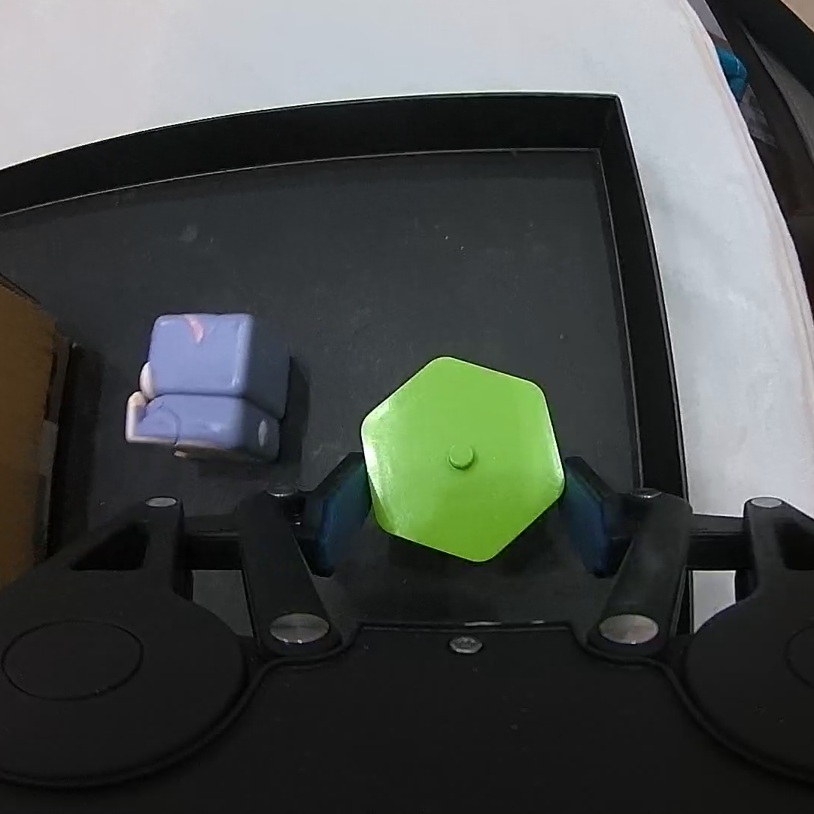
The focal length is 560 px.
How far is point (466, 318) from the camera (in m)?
0.21
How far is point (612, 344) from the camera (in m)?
0.20
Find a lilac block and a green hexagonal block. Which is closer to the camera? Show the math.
Lilac block: at (195, 353), depth ≈ 16.4 cm
Green hexagonal block: at (463, 466), depth ≈ 12.8 cm
Depths: 12.8 < 16.4
Answer: green hexagonal block
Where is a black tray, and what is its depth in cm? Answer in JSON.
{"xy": [480, 228], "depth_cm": 22.3}
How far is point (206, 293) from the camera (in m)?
0.22
